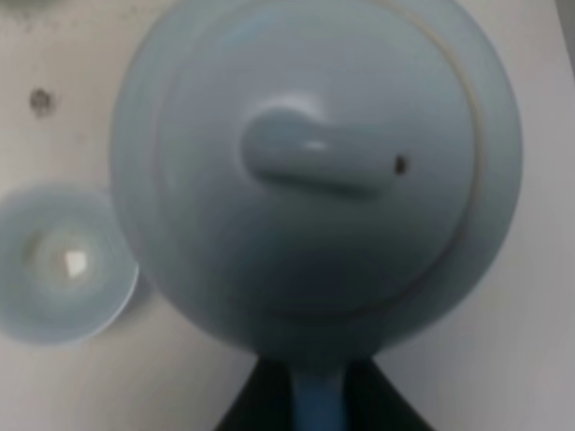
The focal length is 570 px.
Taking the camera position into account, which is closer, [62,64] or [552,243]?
[62,64]

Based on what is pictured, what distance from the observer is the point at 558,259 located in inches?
12.20

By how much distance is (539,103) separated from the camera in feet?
1.023

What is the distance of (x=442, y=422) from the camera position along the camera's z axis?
28.4 cm

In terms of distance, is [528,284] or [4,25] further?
[528,284]

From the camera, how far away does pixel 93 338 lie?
0.242m

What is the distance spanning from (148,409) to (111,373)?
22mm

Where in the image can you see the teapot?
(314, 160)

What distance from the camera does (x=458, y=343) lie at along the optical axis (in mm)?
288

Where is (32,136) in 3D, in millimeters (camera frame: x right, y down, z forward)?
(-107, -33, 242)

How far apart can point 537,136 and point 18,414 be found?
28.4 cm

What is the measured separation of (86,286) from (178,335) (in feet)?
0.145

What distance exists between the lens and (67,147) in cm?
24.5

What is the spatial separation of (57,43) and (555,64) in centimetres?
25.6

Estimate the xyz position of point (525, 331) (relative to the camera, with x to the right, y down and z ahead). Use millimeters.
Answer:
(125, 61, 300)

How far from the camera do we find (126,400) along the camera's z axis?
0.800 feet

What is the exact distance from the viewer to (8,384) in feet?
0.761

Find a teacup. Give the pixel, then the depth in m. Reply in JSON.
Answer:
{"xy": [57, 263], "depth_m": 0.235}
